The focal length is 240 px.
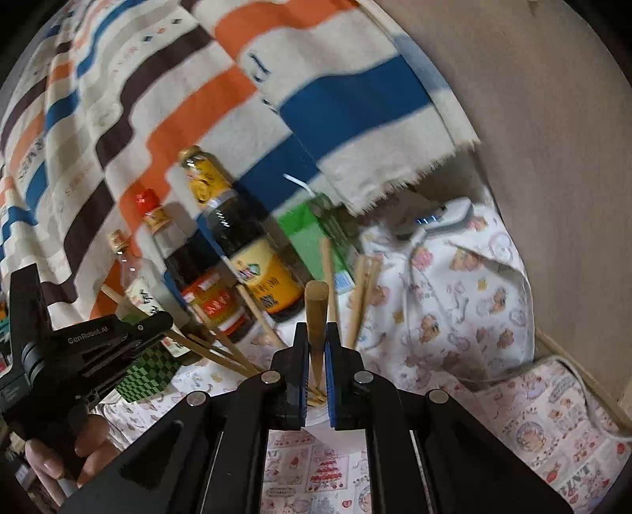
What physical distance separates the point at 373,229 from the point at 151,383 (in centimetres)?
44.1

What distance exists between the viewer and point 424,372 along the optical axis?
10.79 inches

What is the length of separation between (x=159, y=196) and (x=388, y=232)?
14.14 inches

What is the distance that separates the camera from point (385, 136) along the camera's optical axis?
17.7 centimetres

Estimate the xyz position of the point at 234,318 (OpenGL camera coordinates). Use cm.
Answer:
(-11.5, -7.3, -32.2)

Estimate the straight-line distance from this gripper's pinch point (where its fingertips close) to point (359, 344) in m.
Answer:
0.158

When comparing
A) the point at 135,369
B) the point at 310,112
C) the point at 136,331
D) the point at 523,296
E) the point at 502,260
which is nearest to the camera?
the point at 136,331

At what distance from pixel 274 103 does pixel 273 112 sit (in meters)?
0.097

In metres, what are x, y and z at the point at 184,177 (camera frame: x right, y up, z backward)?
(-0.173, 0.117, -0.270)

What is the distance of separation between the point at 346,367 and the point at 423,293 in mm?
201

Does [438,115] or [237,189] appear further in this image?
[237,189]

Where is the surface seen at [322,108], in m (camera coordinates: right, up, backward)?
(0.006, 0.129, -0.168)

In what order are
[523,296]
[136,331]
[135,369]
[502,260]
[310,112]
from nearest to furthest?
[136,331]
[310,112]
[502,260]
[523,296]
[135,369]

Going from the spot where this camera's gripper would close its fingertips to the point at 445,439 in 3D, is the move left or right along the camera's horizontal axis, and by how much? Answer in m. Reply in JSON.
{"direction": "right", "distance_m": 0.035}

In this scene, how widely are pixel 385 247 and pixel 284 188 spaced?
5.82 inches

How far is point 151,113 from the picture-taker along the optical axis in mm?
230

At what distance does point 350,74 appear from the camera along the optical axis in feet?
0.570

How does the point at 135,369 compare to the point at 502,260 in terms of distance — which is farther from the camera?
the point at 135,369

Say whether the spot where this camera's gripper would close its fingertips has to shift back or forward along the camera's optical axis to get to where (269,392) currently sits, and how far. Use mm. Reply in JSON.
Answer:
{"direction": "back", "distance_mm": 57}

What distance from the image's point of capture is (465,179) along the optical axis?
0.238 metres

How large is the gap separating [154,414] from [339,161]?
0.582 metres

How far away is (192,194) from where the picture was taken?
0.278 metres

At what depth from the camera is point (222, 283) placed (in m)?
0.329

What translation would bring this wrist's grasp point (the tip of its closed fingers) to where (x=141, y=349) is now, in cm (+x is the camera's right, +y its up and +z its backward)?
(-15.2, -3.5, -3.1)

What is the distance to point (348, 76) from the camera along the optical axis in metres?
0.172

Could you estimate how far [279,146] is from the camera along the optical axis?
0.276 m

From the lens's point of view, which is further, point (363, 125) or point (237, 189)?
point (237, 189)
